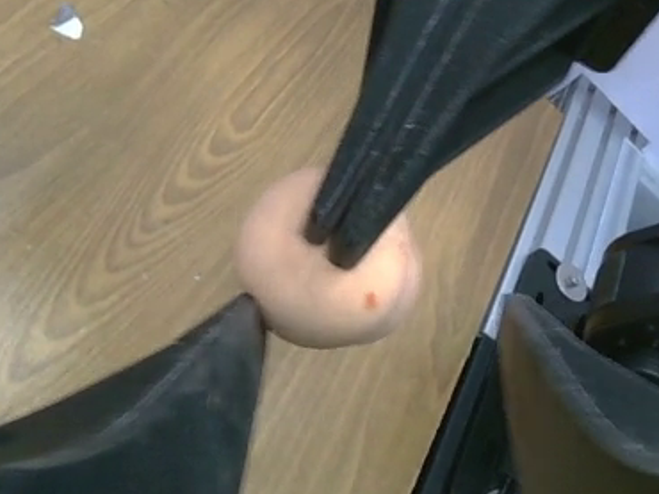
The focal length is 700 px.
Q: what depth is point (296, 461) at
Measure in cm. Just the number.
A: 34.1
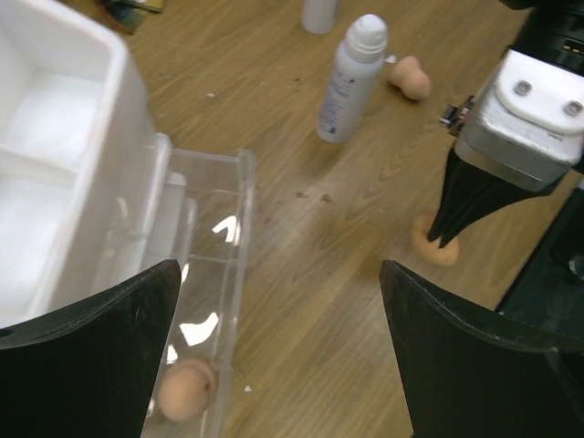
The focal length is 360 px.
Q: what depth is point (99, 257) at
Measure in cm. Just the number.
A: 19.9
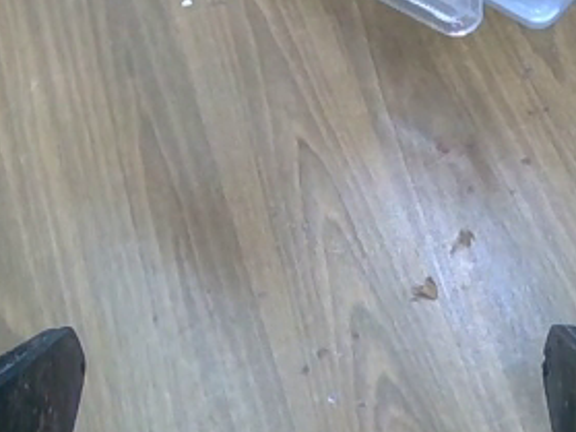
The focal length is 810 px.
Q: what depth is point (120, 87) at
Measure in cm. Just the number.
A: 44.4
